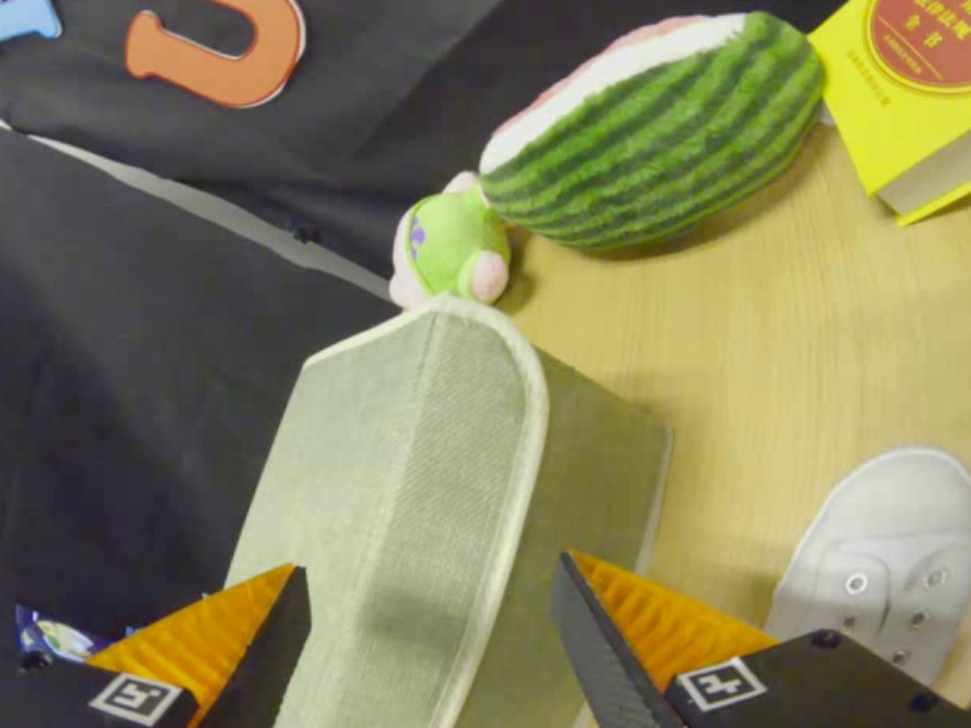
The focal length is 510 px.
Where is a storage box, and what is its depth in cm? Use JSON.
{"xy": [462, 464], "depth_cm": 19.0}
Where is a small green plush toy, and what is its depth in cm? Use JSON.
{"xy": [448, 252], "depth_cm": 47.5}
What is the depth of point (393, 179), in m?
0.775
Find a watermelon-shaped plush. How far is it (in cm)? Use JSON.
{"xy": [672, 122], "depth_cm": 23.3}
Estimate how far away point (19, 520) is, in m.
0.771
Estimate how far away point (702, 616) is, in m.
0.092
